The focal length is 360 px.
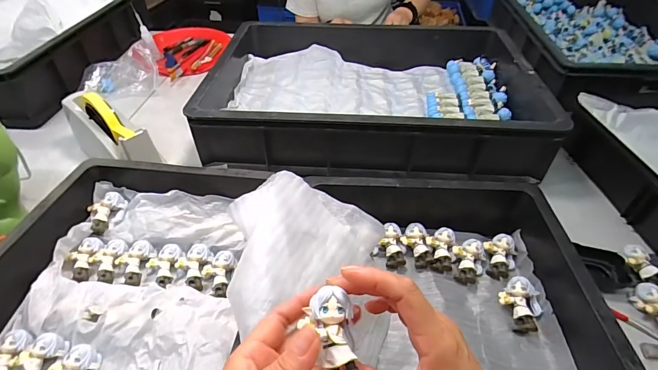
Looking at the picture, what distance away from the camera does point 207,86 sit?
59.1 centimetres

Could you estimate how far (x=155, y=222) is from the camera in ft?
1.55

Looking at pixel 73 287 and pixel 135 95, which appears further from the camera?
pixel 135 95

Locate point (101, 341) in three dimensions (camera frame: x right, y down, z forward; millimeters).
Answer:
(-239, 164, 380)

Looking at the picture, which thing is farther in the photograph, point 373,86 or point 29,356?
point 373,86

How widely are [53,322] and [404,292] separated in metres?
0.39

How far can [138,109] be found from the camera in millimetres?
750

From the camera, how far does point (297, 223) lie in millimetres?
358

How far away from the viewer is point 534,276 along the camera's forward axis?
1.424ft

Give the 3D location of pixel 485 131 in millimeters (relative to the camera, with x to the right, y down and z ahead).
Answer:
(225, -77, 521)

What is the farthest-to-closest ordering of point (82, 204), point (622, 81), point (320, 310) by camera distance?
point (622, 81), point (82, 204), point (320, 310)

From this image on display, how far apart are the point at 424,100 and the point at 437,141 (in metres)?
0.21

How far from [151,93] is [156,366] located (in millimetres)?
619

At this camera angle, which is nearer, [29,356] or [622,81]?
[29,356]

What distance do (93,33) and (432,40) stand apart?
765mm

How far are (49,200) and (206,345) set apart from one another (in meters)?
0.28

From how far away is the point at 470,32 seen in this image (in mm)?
764

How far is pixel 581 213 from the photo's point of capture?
54.3 cm

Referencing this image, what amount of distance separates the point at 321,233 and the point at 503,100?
0.48m

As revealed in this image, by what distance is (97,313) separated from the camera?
39.1 centimetres

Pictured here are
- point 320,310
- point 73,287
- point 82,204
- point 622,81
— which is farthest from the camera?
point 622,81

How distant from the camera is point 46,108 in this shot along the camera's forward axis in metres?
0.72

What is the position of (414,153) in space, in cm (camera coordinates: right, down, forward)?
(13.2, -4.9, 55.8)
